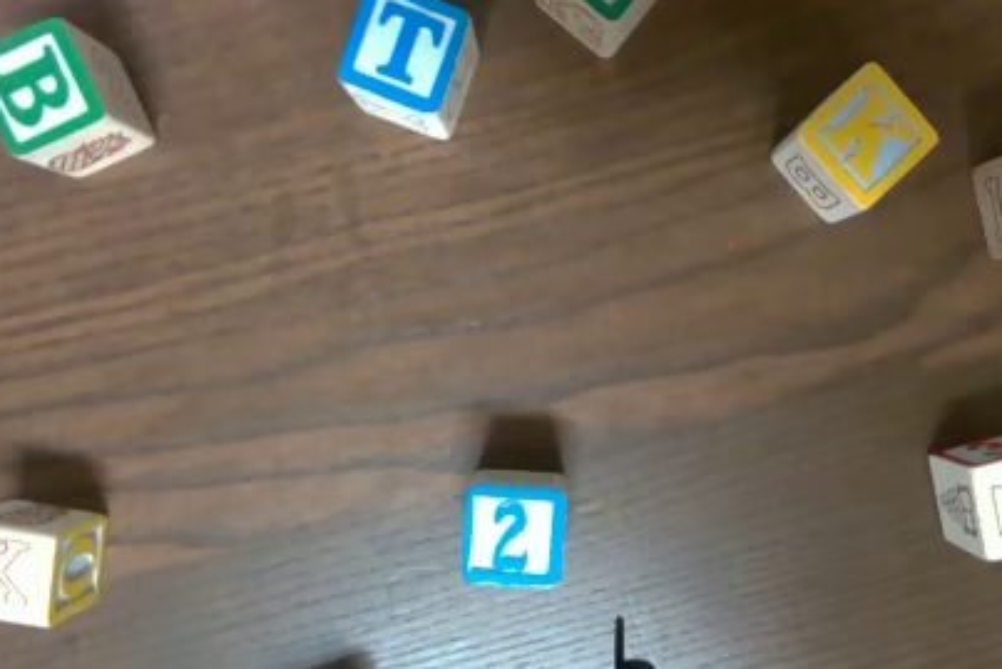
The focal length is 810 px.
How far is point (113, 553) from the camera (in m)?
0.27
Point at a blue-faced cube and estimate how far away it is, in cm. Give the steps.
Pixel: (411, 58)
Opposite edges: (352, 40), (472, 80)
Size in the image = sqrt((472 - 352)^2 + (80 - 40)^2) = 126 px
Actual size ≈ 3.5 cm
Distance = focal length * actual size / size in the image = 810 * 3.5 / 126 = 22.5 cm
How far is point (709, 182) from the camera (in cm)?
25.7
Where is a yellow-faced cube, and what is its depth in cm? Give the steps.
Pixel: (864, 138)
Opposite edges: (818, 107), (891, 185)
Size in the image = sqrt((891 - 818)^2 + (185 - 107)^2) = 107 px
Actual size ≈ 3.0 cm
Distance = focal length * actual size / size in the image = 810 * 3.0 / 107 = 22.7 cm
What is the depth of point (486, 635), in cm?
27.5
